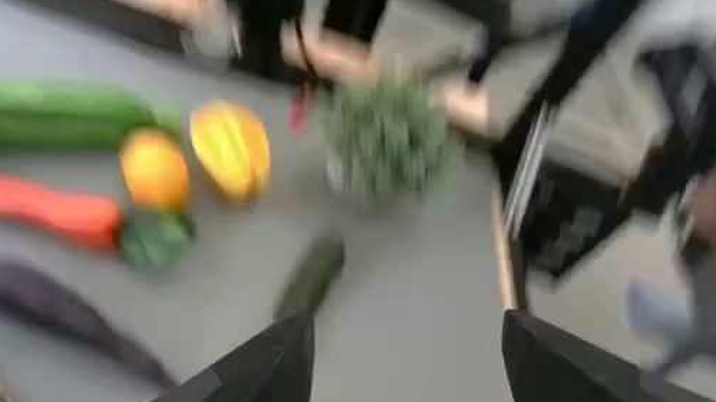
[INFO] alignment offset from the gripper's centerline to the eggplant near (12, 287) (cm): 25.4 to the left; 7.8 down
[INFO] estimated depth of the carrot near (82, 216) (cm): 36.6
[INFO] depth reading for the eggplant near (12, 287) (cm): 31.4
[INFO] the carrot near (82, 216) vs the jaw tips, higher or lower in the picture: higher
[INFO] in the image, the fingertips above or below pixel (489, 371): above
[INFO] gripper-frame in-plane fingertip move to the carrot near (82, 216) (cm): 23.8 to the left; 4.6 down
